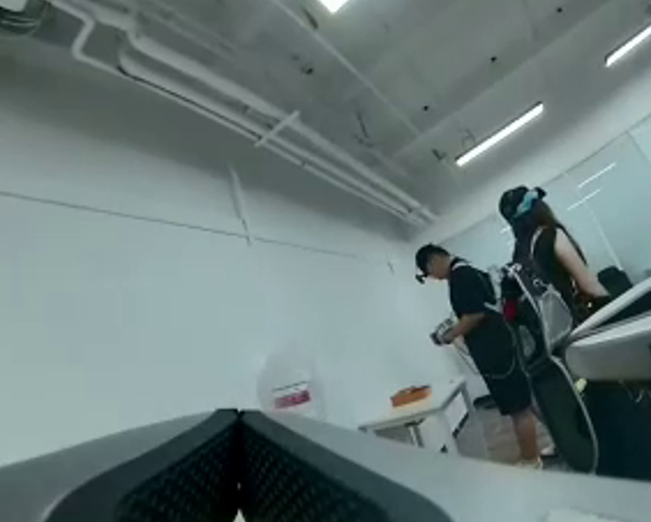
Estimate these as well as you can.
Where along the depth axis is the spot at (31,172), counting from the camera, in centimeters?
roughly 112.3 centimeters
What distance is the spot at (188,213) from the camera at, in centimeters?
roughly 184.8 centimeters
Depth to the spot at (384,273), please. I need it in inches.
roughly 153.2 inches
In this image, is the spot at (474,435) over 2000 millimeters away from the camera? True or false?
true
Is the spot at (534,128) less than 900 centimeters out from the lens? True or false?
true
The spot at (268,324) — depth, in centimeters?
roughly 198.5 centimeters
